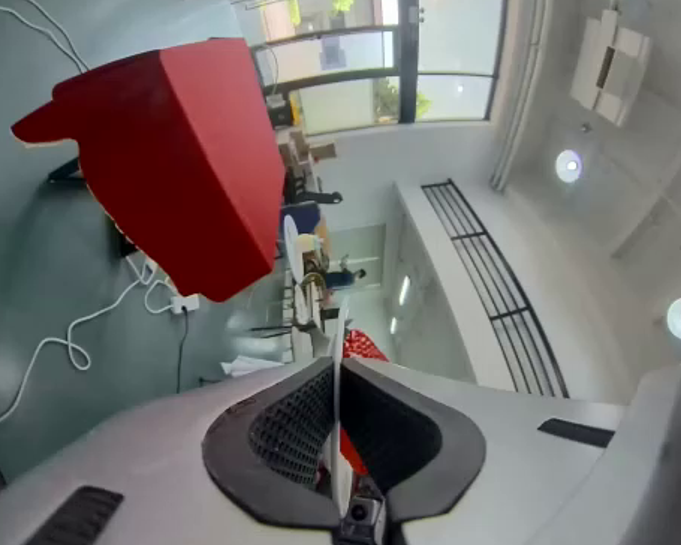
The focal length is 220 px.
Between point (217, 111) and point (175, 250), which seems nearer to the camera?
point (217, 111)

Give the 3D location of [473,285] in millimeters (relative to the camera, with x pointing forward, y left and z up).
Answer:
(3190, -2008, -221)

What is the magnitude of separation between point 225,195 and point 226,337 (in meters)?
1.516

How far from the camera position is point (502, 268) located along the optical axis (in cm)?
327.1

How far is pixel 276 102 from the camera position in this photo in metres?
2.964

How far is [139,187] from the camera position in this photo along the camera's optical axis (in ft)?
1.334

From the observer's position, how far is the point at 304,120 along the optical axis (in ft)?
11.117

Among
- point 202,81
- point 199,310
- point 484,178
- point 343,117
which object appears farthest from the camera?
point 484,178

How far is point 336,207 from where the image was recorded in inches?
187.63

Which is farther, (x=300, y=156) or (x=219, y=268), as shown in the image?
(x=300, y=156)

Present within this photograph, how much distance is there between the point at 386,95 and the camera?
3162 mm

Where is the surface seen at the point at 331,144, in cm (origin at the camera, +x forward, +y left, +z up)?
(318.6, 12.9, 198.2)

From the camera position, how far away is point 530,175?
167.29 inches

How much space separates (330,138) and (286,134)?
0.858 metres

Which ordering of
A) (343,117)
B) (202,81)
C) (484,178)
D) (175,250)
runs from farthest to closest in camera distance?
(484,178) > (343,117) > (175,250) > (202,81)

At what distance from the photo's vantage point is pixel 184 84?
0.287m

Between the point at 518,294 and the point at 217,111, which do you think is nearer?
the point at 217,111

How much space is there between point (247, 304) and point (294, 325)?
19.46 inches

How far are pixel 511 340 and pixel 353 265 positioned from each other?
15.506 feet

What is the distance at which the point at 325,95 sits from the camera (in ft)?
10.054

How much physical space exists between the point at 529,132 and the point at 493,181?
1307 mm

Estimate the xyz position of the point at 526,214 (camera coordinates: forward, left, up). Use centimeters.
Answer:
(380.5, -378.0, 108.1)

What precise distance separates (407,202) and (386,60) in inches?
97.53
